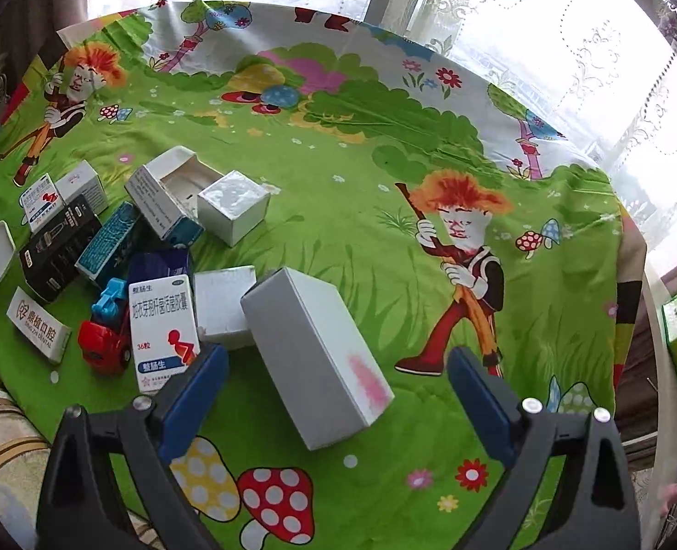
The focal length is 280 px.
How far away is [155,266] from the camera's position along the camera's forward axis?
0.538 feet

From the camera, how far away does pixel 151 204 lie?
16.1 cm

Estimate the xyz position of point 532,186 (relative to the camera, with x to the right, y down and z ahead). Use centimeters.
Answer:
(25.7, -11.5, 29.5)

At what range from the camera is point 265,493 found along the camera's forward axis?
0.133m

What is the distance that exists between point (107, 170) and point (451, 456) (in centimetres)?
42.5

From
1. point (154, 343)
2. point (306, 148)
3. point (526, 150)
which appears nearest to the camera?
point (154, 343)

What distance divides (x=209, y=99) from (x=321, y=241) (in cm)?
28.9

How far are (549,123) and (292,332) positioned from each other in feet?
1.787

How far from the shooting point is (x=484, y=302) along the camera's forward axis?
252 mm

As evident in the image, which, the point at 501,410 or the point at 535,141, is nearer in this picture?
the point at 501,410

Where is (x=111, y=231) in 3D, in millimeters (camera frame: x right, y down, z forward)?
(-172, -31, 161)

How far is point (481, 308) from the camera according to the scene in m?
0.248

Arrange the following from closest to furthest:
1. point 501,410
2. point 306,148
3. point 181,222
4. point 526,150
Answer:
point 501,410, point 181,222, point 306,148, point 526,150

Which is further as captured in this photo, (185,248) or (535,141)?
(535,141)

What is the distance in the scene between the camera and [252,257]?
0.694 feet

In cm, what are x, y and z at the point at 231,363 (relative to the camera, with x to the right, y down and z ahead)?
(-7.1, 5.9, 17.0)

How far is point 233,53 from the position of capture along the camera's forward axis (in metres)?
0.322

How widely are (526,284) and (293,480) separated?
267mm

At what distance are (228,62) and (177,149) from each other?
0.784ft

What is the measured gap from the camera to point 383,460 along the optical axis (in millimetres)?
160

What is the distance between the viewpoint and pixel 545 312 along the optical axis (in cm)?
21.4

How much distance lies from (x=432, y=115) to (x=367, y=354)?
0.348m

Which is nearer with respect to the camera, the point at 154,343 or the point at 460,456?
the point at 154,343
